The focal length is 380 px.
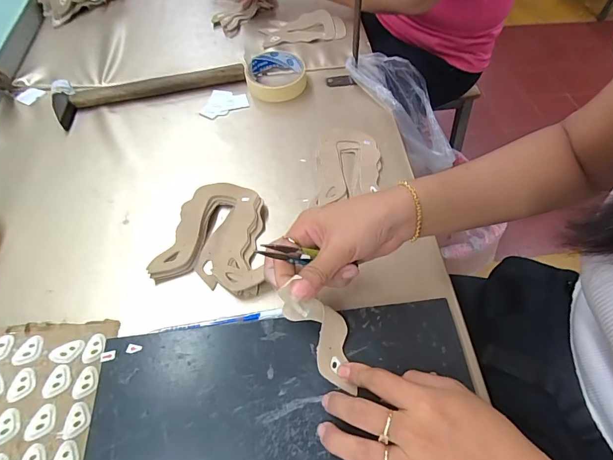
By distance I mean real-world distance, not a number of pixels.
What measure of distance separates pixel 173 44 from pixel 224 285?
0.44 metres

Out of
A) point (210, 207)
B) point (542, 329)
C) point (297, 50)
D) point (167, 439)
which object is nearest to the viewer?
point (167, 439)

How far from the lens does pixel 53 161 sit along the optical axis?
483 millimetres

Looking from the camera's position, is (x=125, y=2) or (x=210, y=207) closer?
(x=210, y=207)

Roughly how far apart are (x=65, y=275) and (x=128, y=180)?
0.412ft

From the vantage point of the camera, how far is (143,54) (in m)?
0.61

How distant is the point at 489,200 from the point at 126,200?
0.39 m

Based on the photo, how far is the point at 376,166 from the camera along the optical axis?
0.46 meters

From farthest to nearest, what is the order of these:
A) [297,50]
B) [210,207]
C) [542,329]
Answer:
1. [297,50]
2. [210,207]
3. [542,329]

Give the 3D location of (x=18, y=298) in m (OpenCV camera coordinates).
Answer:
(-0.277, 0.066, 0.391)

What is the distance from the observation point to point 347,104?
0.54m

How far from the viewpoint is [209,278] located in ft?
1.28

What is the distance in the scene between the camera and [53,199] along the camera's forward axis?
1.501 feet

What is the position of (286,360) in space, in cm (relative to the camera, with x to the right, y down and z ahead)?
(-1.6, 11.1, 32.3)

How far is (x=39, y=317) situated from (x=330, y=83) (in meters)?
0.45

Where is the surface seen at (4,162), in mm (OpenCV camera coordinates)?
(-356, -80, 482)

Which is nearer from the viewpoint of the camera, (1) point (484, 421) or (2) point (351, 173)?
(1) point (484, 421)

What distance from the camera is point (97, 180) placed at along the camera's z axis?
467 mm

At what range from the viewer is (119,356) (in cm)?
33.0

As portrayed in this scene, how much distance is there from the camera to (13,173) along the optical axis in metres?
0.47

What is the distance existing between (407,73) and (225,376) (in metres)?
0.54

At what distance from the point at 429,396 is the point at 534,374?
14.6 cm

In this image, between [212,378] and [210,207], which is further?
[210,207]
